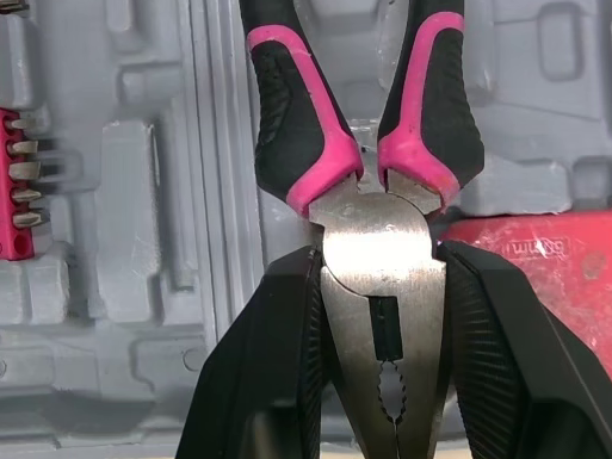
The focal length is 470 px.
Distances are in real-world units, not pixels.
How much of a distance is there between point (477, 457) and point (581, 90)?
4.54 inches

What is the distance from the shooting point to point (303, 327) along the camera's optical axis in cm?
6.8

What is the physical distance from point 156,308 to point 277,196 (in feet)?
0.246

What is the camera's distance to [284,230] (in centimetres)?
14.6

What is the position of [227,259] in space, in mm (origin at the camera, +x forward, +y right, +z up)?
(144, -23, -9)

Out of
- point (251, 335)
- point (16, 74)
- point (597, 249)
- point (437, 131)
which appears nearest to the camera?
point (251, 335)

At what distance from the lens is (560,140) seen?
137mm

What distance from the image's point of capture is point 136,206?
146 millimetres

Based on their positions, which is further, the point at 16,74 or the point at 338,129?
the point at 16,74

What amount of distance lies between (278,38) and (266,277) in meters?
0.052

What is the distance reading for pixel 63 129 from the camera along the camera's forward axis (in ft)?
0.510

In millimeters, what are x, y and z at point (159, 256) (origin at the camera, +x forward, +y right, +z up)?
(146, -44, -8)

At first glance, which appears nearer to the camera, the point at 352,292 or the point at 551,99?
the point at 352,292

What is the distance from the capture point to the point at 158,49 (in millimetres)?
149

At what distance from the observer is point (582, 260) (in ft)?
0.420

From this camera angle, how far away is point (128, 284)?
148mm

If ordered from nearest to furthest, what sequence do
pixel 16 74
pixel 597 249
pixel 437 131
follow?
pixel 437 131 → pixel 597 249 → pixel 16 74

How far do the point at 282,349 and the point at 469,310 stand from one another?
0.031m

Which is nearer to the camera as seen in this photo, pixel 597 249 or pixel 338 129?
pixel 338 129

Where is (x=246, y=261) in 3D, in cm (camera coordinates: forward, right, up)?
(14.4, -1.8, -1.0)

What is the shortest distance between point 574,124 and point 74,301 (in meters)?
0.165

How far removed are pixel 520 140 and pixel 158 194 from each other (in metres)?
0.112

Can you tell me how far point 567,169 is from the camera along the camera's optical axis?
13.4cm
